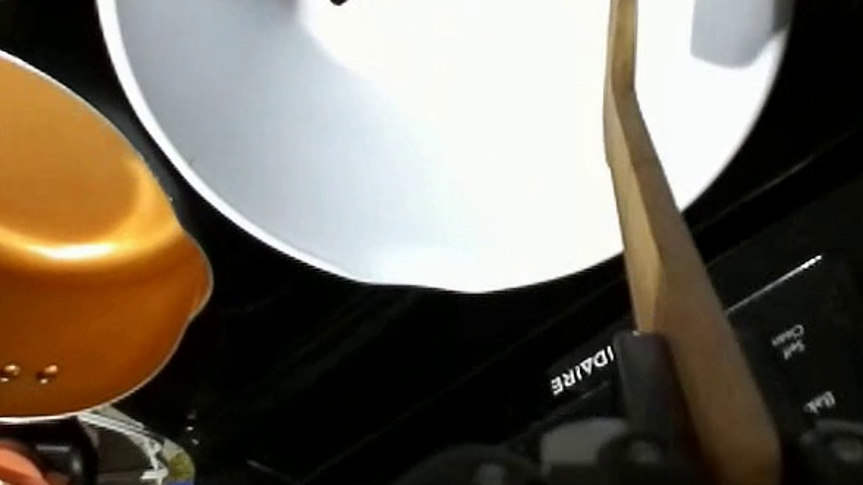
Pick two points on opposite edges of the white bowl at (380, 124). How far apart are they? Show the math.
Real size ~ 26.9 cm
Edge pixels: (103, 23), (787, 23)
Size in the image = 787 - 103 = 684 px
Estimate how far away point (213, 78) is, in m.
0.479
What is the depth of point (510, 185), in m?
0.548
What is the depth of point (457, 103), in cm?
56.7
